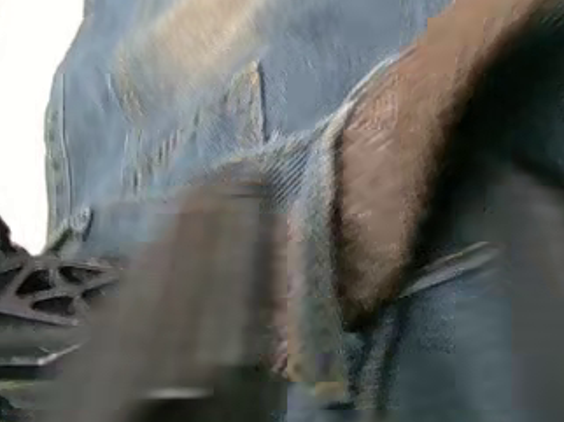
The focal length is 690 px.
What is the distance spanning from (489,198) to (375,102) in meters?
0.020

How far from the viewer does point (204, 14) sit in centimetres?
28.7

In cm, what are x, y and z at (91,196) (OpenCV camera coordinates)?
(-8.7, -0.7, 32.4)

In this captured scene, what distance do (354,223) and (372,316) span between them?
0.017 metres

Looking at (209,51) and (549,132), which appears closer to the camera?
(549,132)

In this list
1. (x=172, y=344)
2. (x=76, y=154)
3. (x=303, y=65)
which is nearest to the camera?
(x=172, y=344)

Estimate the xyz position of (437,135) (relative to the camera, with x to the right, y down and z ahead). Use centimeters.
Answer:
(2.0, -1.0, 8.8)

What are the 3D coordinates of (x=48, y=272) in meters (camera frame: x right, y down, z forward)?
(-0.050, 0.013, 0.155)

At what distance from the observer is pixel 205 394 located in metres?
0.063

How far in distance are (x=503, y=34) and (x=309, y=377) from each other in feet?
0.218

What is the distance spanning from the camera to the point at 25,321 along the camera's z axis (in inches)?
5.68

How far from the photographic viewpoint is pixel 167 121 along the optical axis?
28.0cm

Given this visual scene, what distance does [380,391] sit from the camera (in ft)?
0.370

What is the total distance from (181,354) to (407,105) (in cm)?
4.4

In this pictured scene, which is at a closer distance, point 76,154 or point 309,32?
point 309,32

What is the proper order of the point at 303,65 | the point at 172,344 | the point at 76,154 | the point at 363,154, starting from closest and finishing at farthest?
the point at 172,344 → the point at 363,154 → the point at 303,65 → the point at 76,154

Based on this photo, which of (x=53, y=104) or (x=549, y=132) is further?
(x=53, y=104)

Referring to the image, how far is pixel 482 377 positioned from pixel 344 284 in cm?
2.5

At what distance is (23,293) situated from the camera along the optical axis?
0.154 m

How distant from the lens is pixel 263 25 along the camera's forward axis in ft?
0.776

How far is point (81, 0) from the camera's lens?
1.672 feet

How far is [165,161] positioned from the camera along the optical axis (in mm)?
267

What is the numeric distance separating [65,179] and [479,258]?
1.004 feet
